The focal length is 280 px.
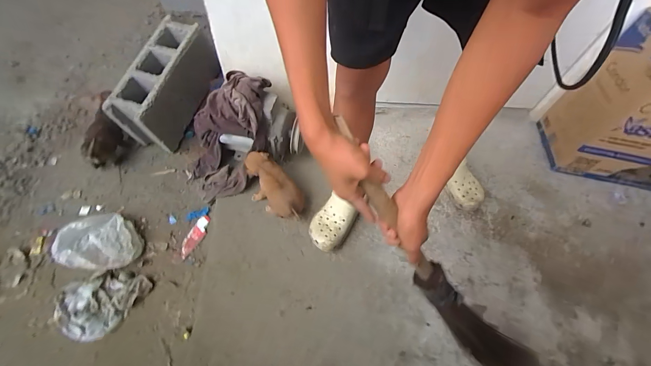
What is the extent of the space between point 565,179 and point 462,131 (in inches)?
40.80

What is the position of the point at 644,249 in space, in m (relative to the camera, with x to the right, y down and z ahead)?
(1.016, 0.212, 0.886)

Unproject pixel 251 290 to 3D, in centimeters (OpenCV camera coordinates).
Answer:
(-19.0, 27.6, 71.3)

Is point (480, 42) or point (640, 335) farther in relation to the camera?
point (640, 335)

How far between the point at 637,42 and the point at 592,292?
719 millimetres

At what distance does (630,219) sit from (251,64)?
136.1 centimetres

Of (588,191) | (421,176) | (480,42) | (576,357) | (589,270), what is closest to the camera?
(480,42)

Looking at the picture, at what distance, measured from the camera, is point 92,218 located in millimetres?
764

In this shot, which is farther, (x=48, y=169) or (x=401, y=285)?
(x=48, y=169)

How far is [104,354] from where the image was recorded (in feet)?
2.152

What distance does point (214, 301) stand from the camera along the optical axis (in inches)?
26.91

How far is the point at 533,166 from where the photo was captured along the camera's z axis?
3.396ft

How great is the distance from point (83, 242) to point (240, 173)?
0.446 m

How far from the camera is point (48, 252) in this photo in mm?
740

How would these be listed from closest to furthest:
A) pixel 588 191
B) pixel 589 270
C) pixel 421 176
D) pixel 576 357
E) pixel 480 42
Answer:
pixel 480 42, pixel 421 176, pixel 576 357, pixel 589 270, pixel 588 191

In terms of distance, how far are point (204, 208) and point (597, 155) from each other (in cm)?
129.6

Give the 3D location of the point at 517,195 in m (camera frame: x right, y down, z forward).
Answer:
(0.661, 0.042, 0.958)

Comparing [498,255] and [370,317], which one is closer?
[370,317]

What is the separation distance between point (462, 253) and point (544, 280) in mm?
235

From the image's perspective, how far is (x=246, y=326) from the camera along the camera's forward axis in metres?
0.664

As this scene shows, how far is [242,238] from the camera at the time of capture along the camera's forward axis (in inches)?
30.90

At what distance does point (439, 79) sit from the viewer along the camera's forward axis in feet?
3.142

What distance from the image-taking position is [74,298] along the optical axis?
67.3cm
